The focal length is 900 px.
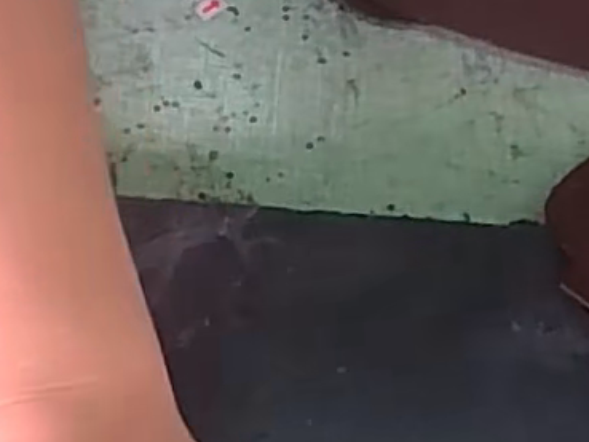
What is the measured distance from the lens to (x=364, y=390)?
266 millimetres

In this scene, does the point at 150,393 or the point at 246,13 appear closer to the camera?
the point at 150,393

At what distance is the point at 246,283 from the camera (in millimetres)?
276

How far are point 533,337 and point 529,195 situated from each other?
0.064 metres

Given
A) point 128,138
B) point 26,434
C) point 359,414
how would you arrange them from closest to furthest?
point 26,434
point 359,414
point 128,138

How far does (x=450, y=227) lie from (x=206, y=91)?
10.4cm

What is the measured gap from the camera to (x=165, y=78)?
329mm

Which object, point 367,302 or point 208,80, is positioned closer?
point 367,302

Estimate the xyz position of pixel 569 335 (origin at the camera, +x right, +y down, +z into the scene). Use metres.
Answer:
(0.082, 0.034, 0.270)

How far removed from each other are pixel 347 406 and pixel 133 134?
0.410 feet

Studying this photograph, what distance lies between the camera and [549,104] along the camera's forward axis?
1.069 ft

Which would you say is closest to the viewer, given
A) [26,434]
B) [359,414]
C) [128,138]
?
[26,434]

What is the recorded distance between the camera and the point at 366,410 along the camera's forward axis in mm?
264

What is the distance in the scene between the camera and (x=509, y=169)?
31.7cm

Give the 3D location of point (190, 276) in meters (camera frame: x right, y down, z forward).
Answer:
(-0.032, 0.017, 0.279)

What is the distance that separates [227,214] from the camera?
0.284 m

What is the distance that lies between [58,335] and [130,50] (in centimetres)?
18.1

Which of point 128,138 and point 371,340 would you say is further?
point 128,138

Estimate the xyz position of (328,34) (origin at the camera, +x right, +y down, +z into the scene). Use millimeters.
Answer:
(13, -71, 336)

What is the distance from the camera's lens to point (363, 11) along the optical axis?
0.335 meters

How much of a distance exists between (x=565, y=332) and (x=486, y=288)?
27 mm

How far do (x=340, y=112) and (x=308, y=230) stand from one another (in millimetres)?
61

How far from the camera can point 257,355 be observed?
0.269 metres
